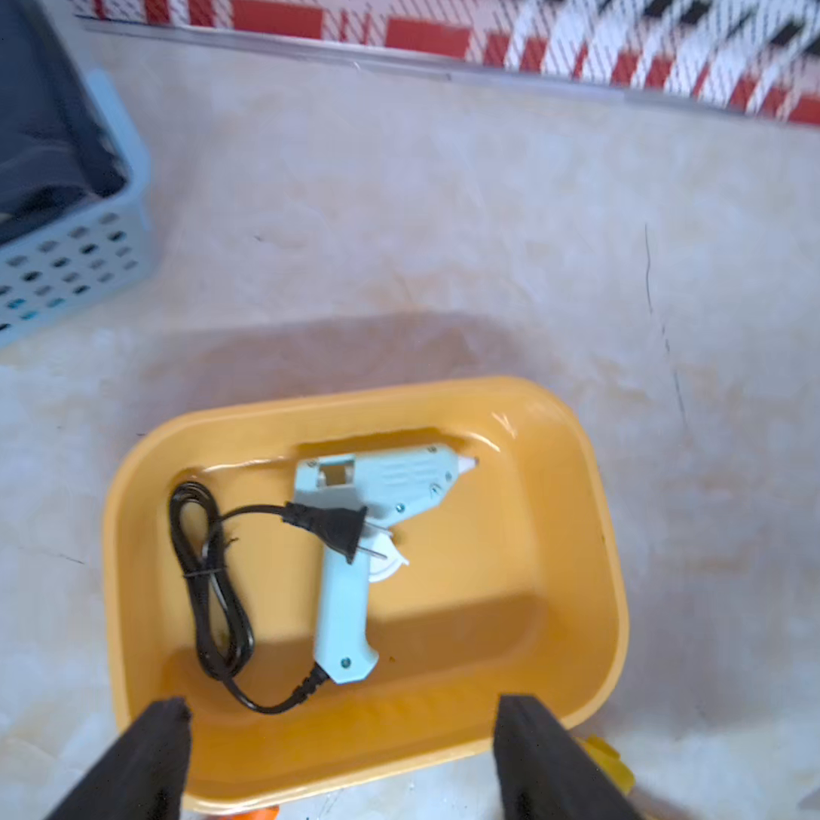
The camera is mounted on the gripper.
> fingertips to the pale-blue glue gun located at (x=379, y=483), forward component along the gripper's pointing direction only?
18.0 cm.
> Should the hand be moved left or right to match up with the pale-blue glue gun located at (x=379, y=483)?
Right.
